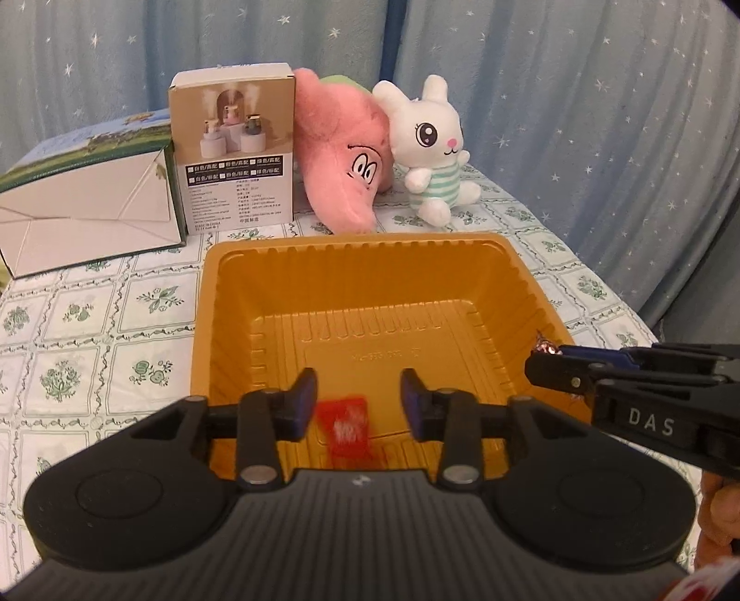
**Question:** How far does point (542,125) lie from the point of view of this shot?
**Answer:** 61.8 cm.

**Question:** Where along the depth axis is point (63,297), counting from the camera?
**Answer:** 27.5 cm.

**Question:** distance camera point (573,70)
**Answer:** 51.6 cm.

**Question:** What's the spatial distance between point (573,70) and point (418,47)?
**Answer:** 36.9 cm.

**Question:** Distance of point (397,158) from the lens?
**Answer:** 38.9 cm.

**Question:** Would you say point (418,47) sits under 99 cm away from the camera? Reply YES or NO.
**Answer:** YES.

